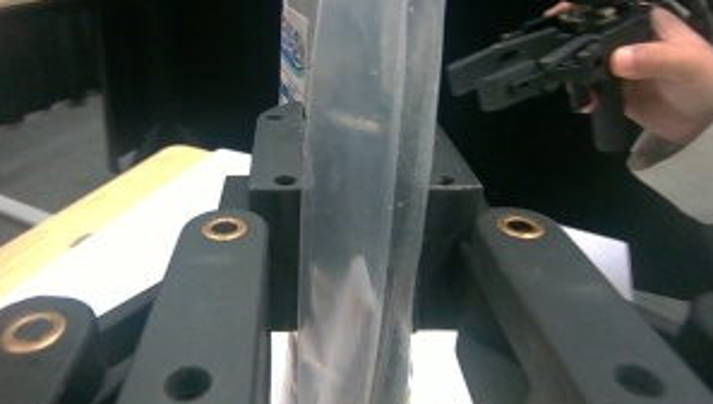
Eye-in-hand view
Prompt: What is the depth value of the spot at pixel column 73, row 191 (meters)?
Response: About 1.840 meters

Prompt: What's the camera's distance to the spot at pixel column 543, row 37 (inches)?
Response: About 15.7 inches

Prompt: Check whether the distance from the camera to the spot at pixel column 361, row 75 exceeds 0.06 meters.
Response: Yep

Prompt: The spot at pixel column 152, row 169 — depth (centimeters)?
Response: About 68.7 centimeters

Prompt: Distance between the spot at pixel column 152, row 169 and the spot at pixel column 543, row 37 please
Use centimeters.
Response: About 51.5 centimeters

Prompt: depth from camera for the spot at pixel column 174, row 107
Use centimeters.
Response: About 151.2 centimeters

